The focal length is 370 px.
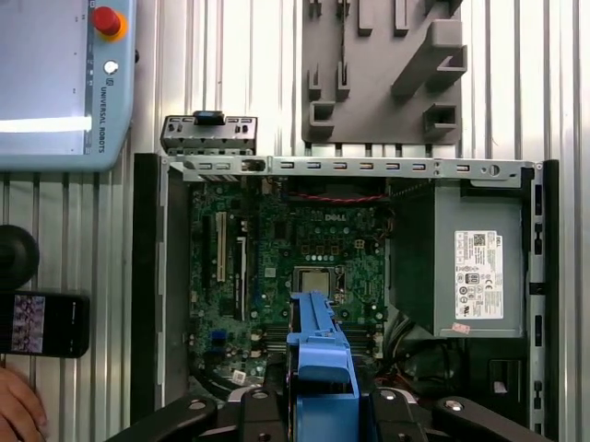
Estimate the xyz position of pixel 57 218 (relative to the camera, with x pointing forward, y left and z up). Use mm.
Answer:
(472, 311, 9)

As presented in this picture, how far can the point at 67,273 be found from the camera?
0.47 m

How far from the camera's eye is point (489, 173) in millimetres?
305

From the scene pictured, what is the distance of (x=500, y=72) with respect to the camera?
48.2 centimetres

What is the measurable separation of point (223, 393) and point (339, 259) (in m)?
0.20

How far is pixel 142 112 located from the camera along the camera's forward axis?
18.71 inches

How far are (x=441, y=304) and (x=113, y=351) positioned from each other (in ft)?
1.33

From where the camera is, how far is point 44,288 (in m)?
0.47

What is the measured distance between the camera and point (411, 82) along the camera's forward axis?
16.99 inches

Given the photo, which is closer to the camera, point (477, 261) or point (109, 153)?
point (477, 261)

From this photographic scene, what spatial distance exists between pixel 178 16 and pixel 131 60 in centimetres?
9.9

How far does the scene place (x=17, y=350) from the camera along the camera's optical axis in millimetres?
458

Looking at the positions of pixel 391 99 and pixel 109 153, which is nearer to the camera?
pixel 109 153

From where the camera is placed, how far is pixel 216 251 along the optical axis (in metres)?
0.45

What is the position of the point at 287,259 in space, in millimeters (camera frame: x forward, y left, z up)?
(456, 10, -42)

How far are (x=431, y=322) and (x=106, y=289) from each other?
396 mm
